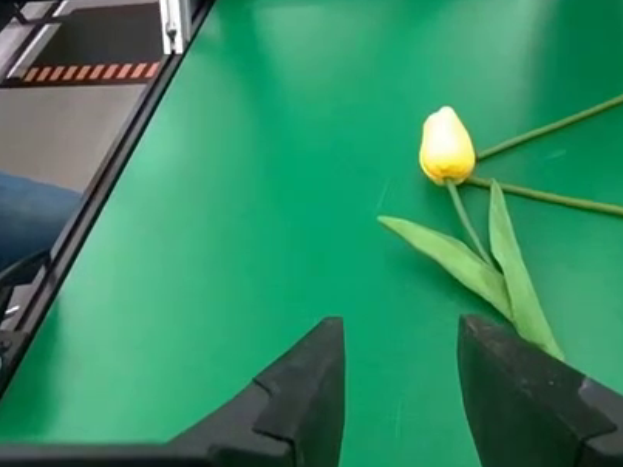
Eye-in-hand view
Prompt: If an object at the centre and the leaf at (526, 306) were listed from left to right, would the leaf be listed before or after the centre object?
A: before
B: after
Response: B

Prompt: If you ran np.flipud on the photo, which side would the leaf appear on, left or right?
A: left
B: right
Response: B

